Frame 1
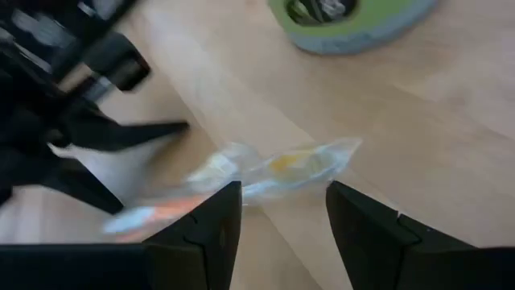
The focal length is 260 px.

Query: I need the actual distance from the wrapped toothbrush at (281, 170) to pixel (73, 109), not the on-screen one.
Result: ~149 millimeters.
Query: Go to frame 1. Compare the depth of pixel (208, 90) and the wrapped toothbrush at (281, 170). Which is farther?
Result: Pixel (208, 90).
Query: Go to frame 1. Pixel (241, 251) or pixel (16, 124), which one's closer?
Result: Pixel (241, 251).
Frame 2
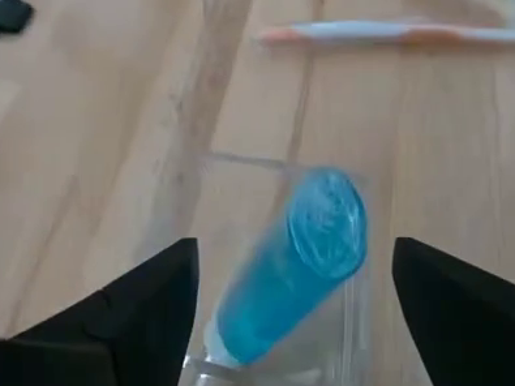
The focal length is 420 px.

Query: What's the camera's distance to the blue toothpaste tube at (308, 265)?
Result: ~107 millimeters.
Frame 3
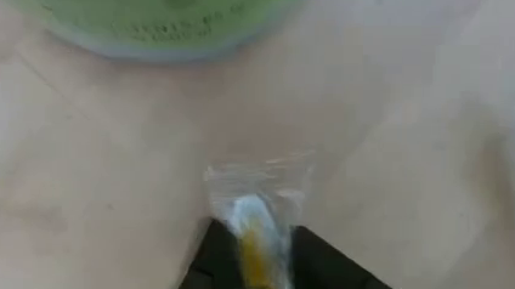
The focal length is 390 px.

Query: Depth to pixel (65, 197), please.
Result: ~109 millimeters.
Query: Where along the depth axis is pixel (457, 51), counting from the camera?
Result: ~118 millimeters.
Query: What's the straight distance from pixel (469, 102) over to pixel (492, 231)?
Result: ~39 millimeters.
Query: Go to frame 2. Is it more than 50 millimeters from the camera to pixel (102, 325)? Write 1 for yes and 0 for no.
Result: 1
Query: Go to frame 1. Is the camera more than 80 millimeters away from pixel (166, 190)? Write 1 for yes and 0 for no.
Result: 1
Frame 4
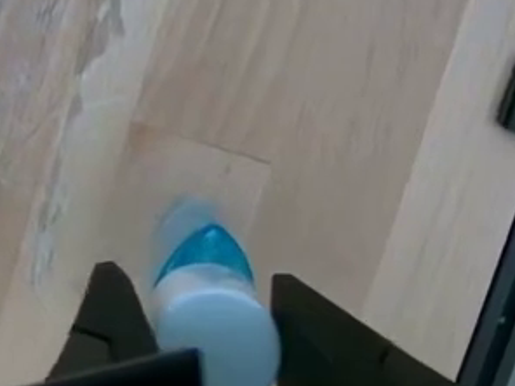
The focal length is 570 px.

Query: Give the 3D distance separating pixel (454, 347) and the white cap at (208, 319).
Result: ~148 millimeters.
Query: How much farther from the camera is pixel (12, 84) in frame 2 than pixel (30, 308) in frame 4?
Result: 103 millimeters.
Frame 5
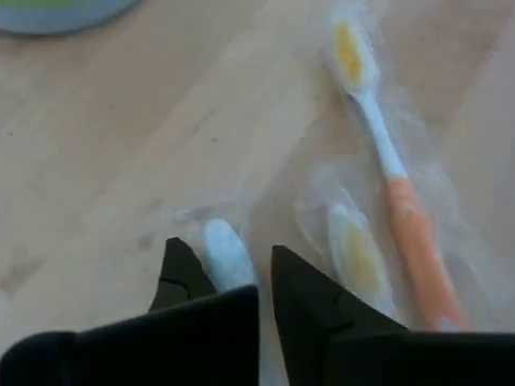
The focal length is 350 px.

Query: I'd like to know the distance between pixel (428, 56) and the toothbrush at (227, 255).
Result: ~125 millimeters.
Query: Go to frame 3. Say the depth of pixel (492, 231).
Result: ~117 millimeters.
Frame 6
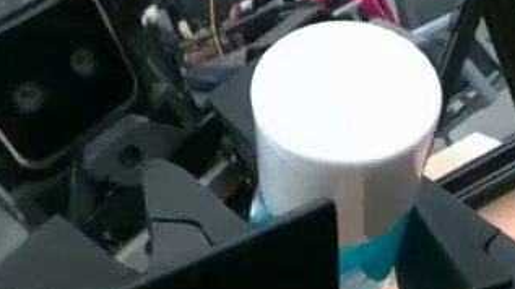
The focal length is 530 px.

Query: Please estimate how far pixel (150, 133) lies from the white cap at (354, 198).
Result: ~117 millimeters.
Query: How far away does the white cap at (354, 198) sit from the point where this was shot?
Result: ~74 millimeters.
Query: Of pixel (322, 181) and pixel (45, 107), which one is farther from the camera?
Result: Pixel (45, 107).
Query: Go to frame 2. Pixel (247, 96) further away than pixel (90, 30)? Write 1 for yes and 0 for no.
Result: 0
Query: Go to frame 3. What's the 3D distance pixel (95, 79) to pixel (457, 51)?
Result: ~105 millimeters.
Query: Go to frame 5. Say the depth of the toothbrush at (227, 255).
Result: ~118 millimeters.
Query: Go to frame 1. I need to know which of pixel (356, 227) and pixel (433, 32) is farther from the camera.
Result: Pixel (433, 32).
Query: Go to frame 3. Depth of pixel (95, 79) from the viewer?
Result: ~111 millimeters.
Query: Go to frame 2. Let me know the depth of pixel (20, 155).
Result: ~243 millimeters.
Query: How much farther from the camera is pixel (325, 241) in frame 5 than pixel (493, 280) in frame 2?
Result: 46 millimeters.
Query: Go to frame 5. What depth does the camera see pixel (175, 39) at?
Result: ~145 millimeters.
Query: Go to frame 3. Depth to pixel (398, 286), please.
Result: ~114 millimeters.
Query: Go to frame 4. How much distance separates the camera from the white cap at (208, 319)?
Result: ~93 millimeters.
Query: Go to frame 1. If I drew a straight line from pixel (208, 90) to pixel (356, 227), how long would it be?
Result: ~175 millimeters.
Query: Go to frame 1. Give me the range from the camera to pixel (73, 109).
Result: ~178 millimeters.
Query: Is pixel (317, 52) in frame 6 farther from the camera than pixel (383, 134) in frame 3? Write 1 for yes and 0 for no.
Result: 0
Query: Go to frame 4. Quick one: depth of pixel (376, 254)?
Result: ~200 millimeters.
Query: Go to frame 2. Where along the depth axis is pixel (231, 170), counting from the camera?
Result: ~214 millimeters.
